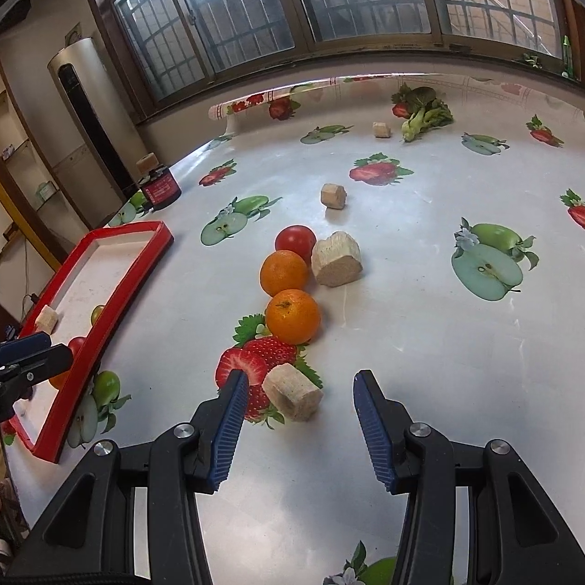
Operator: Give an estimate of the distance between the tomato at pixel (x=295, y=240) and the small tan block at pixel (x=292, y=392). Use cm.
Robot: ~11.7 cm.
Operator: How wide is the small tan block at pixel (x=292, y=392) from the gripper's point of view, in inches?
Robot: ~0.9 in.
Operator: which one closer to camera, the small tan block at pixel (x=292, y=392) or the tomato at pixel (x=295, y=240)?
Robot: The small tan block.
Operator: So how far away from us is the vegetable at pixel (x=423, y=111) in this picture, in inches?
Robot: ~13.6 in.
